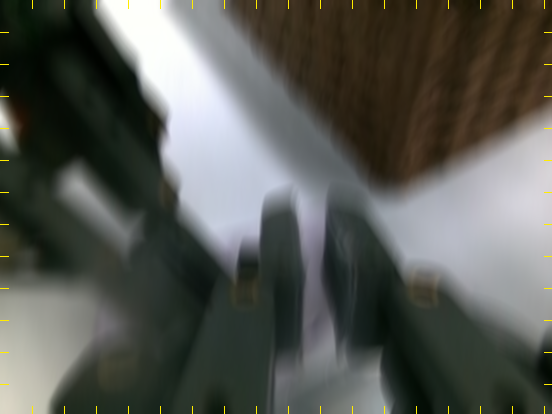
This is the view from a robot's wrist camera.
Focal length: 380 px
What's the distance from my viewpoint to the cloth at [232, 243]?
16.9 centimetres

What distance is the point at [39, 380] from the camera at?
14.6 centimetres

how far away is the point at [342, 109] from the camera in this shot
17.5 centimetres

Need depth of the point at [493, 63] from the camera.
13.5 centimetres

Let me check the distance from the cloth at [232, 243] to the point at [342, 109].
8.0 centimetres

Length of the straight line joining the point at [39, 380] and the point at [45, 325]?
2.2 centimetres

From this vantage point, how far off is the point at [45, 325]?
15.7 centimetres

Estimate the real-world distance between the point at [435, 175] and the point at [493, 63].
5.8 centimetres

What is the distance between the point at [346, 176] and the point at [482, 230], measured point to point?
6.5 centimetres

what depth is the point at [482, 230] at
16.2 centimetres

